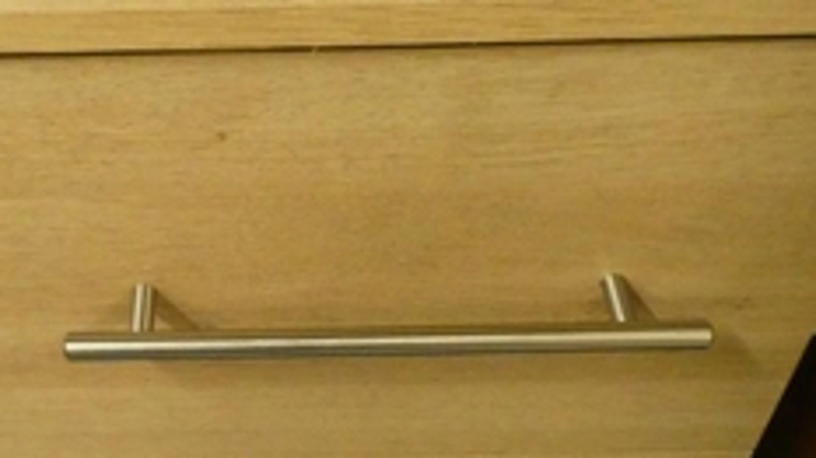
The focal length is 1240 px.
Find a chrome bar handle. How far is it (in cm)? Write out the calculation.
Position in the image: (400, 344)
Endpoints: (64, 344), (709, 330)
Size in the image = √((709 − 64)² + (344 − 330)²) = 645 px
True size ≈ 27.5 cm
Distance = focal length × true size / size in the image = 1240 × 27.5 / 645 = 52.9 cm
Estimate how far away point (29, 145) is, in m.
0.502
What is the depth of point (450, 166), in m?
0.505
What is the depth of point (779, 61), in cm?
47.5
